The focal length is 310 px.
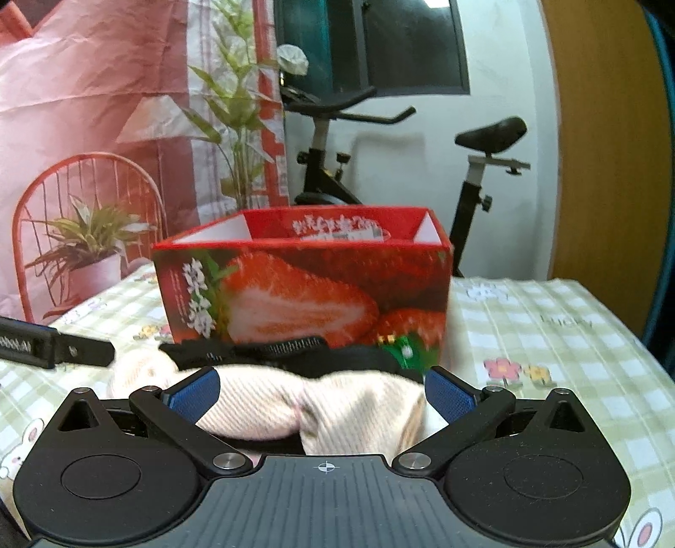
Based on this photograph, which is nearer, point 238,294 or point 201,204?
point 238,294

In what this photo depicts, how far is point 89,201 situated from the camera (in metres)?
0.54

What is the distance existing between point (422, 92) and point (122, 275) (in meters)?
1.33

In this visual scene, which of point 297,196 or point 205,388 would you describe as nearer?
point 205,388

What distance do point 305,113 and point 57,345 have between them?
1056 millimetres

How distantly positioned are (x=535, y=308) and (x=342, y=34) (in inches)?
65.88

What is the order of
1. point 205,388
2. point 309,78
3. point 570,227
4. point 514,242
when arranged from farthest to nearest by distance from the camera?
point 309,78
point 514,242
point 570,227
point 205,388

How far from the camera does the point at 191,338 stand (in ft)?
1.13

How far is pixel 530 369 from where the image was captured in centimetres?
26.6

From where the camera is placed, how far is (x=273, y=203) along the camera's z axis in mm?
1064

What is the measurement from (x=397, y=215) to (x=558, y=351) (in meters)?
0.29

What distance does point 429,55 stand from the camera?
1.07m

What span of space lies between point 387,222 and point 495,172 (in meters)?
0.91

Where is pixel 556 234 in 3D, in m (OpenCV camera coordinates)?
(0.507, -0.130, 0.534)

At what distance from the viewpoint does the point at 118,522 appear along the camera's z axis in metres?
0.03

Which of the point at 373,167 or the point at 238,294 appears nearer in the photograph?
the point at 238,294

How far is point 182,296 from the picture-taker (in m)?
0.32

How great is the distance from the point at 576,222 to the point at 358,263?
1.864 feet

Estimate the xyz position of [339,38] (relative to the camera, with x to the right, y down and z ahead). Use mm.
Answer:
(92, -1379, 1283)

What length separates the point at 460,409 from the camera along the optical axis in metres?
0.09

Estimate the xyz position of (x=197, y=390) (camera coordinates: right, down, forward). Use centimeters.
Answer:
(-4.4, 3.4, 10.2)

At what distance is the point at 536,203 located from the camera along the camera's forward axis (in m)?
0.98

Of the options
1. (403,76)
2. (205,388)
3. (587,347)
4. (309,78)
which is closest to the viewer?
(205,388)
